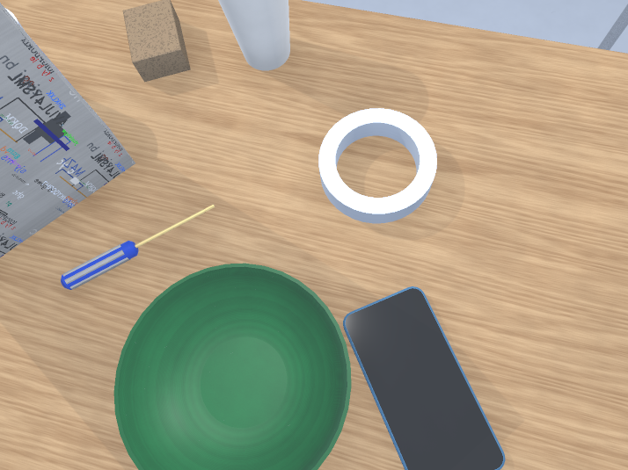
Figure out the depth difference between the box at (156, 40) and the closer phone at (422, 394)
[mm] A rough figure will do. 103 mm
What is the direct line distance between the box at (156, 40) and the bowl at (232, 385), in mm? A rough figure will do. 343 mm
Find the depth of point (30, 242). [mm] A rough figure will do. 477 mm
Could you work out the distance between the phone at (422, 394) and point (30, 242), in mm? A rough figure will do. 383 mm
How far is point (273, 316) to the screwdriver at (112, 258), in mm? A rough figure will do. 155 mm
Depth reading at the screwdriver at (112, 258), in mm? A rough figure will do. 448 mm
